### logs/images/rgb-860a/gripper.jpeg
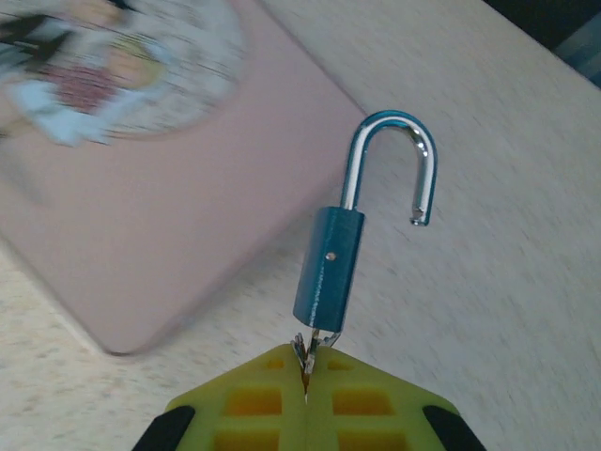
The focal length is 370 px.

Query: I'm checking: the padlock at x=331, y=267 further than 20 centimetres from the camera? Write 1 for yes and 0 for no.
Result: 0
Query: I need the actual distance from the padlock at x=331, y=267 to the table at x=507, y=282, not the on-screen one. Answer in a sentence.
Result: As the crow flies, the padlock at x=331, y=267 to the table at x=507, y=282 is 29.6 centimetres.
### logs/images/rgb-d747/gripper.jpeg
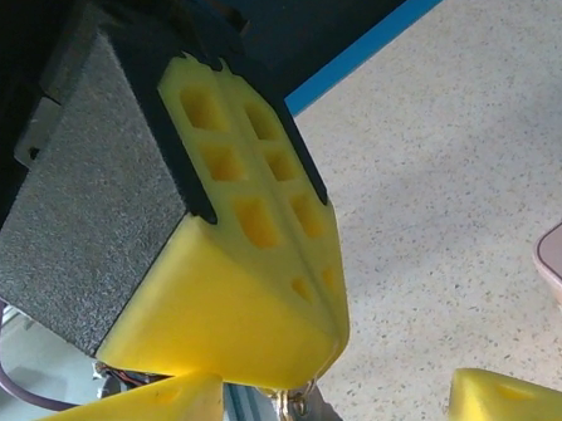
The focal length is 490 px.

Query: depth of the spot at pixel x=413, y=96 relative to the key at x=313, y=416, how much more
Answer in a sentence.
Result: Measured from the camera, the spot at pixel x=413, y=96 sits behind the key at x=313, y=416 by 47.8 centimetres.
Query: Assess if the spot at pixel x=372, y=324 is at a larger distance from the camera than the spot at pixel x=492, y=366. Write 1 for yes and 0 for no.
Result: 1
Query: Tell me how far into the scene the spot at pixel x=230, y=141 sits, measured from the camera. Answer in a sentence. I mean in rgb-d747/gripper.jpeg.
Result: The spot at pixel x=230, y=141 appears at a camera distance of 9.3 centimetres.
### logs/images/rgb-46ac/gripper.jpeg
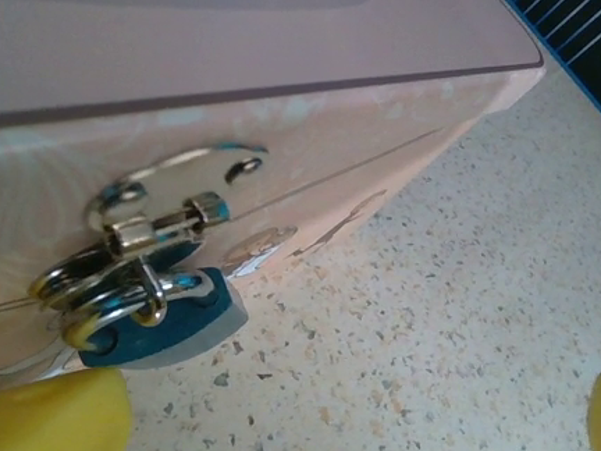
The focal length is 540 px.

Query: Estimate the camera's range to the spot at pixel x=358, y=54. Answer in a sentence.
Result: Looking through the camera, the spot at pixel x=358, y=54 is about 8.2 centimetres away.
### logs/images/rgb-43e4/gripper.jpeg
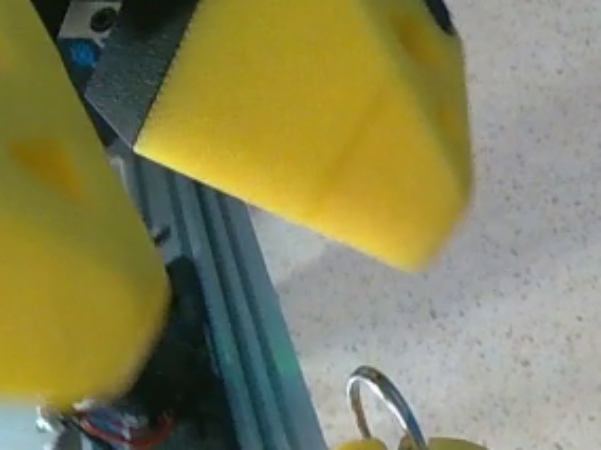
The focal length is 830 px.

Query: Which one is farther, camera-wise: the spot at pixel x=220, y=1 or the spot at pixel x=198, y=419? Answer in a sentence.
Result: Of the two, the spot at pixel x=220, y=1 and the spot at pixel x=198, y=419, the farther is the spot at pixel x=198, y=419.
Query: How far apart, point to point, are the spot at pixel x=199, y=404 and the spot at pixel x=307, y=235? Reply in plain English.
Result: Straight-line distance, the spot at pixel x=199, y=404 to the spot at pixel x=307, y=235: 12.9 centimetres.
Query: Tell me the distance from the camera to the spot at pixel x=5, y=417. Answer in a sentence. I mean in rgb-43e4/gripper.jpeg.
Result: The spot at pixel x=5, y=417 lies at roughly 67.0 centimetres from the camera.
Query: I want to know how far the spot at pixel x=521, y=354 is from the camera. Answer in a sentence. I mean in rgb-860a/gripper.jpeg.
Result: The range from the camera to the spot at pixel x=521, y=354 is 29.5 centimetres.
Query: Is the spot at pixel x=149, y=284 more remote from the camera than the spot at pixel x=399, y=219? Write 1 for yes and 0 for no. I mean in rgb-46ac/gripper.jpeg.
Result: 0
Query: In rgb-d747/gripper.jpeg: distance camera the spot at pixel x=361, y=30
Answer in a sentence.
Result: The image puts the spot at pixel x=361, y=30 at a depth of 75.0 centimetres.
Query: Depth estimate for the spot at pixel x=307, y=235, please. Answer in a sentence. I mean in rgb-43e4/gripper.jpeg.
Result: The estimated depth of the spot at pixel x=307, y=235 from the camera is 56.6 centimetres.
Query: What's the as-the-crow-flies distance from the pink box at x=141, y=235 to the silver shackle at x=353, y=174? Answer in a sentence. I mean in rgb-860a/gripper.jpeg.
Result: Measured in 3D, the distance from the pink box at x=141, y=235 to the silver shackle at x=353, y=174 is 11.2 centimetres.
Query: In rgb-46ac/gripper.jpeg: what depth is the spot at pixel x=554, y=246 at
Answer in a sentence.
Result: Seen from the camera, the spot at pixel x=554, y=246 lies at a depth of 27.3 centimetres.
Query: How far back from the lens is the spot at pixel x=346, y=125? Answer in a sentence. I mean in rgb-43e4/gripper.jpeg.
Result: Measured from the camera, the spot at pixel x=346, y=125 is 11.8 centimetres away.
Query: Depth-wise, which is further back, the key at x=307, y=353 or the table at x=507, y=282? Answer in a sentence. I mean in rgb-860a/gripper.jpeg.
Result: Comparing the table at x=507, y=282 and the key at x=307, y=353, the more distant object is the table.
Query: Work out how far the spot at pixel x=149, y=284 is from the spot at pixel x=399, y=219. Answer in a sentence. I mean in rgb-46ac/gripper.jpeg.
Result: The actual distance between the spot at pixel x=149, y=284 and the spot at pixel x=399, y=219 is close to 14.4 centimetres.
